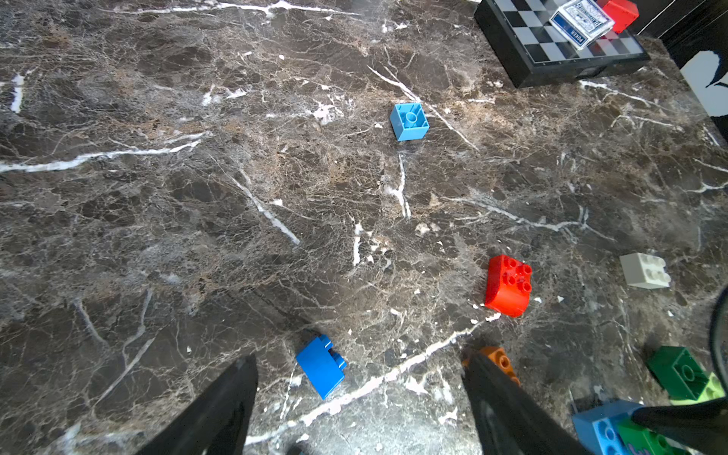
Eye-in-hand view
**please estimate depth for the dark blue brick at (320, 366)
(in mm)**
173

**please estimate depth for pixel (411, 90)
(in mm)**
325

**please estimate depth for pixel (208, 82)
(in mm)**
266

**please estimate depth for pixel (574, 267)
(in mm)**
286

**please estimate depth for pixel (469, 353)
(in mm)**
229

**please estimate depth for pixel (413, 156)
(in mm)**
291

